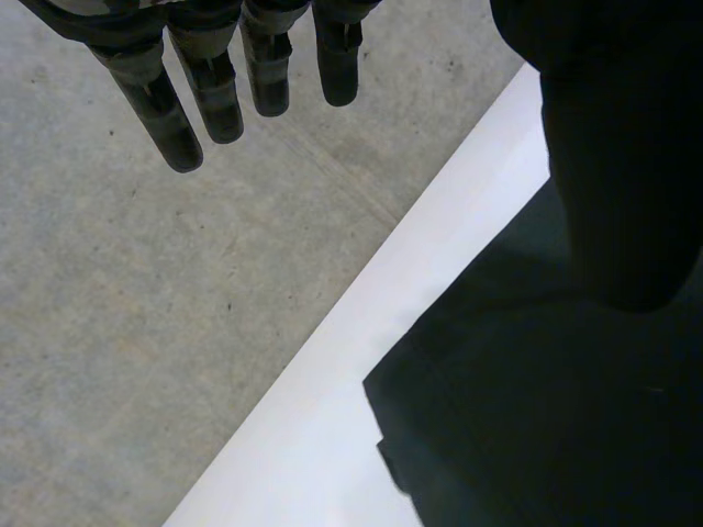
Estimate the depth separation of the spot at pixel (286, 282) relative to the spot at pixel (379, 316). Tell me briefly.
I'd say 5.4 in.

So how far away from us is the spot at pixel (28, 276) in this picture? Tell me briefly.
Maybe 17.9 in.

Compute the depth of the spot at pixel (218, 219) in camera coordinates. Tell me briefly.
19.8 in from the camera.

